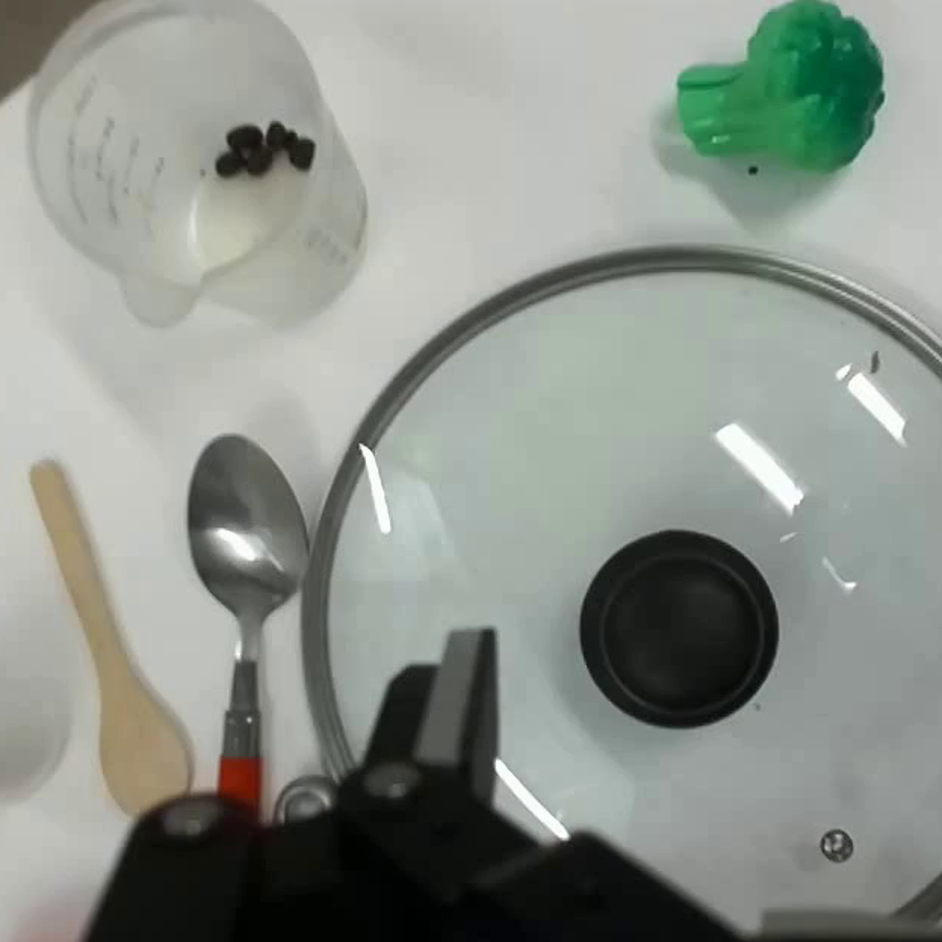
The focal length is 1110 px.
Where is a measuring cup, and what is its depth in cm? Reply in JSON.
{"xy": [203, 151], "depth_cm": 38.4}
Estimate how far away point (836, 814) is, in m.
0.365
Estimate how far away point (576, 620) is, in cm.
37.5
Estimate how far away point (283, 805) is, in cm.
37.6
